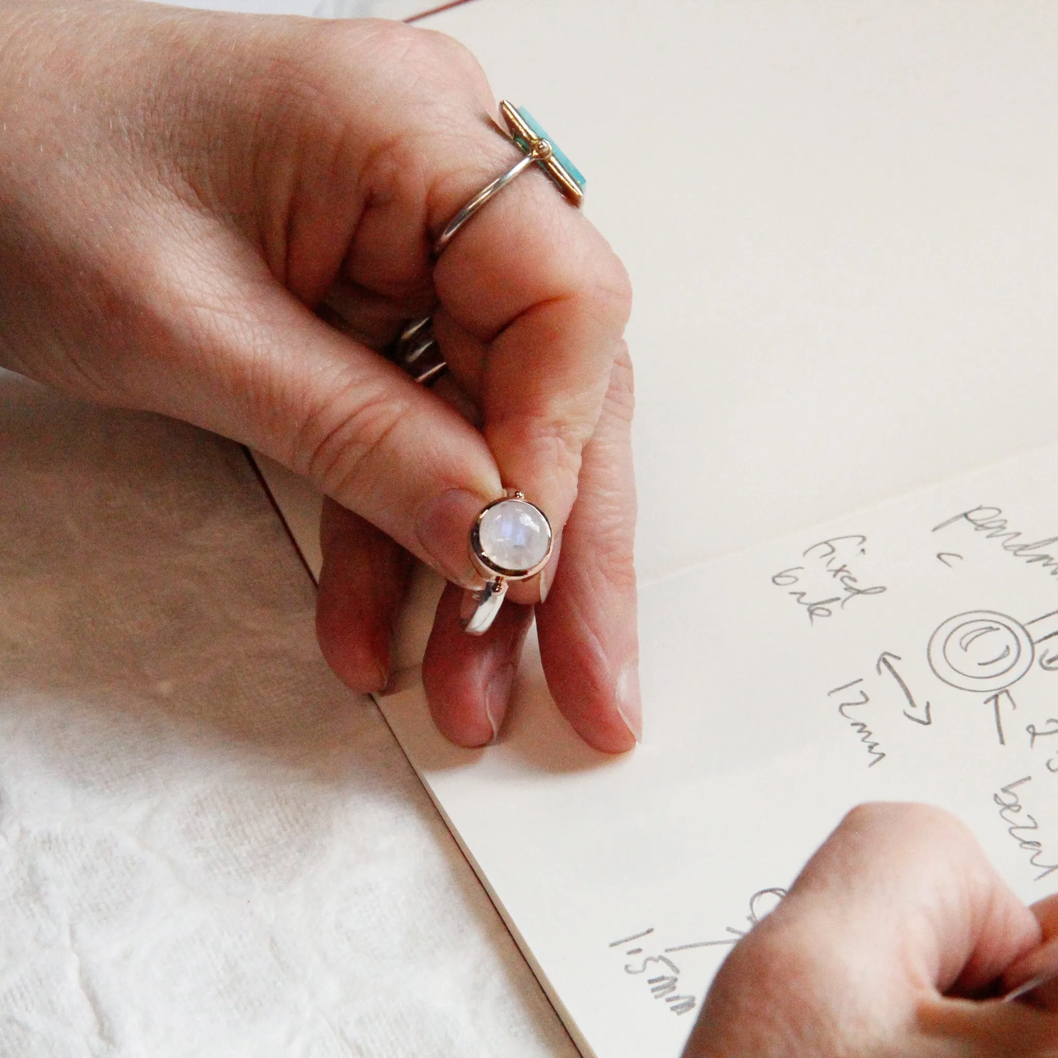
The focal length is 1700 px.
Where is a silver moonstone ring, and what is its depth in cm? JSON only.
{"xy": [503, 555], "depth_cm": 25.5}
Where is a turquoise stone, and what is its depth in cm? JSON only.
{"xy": [554, 147], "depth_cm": 27.8}
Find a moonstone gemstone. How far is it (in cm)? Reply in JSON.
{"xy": [513, 535], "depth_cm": 25.6}
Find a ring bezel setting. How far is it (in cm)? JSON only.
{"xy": [492, 563], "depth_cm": 25.5}
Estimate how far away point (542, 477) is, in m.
0.27
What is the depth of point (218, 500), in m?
0.30
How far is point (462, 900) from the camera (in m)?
0.25
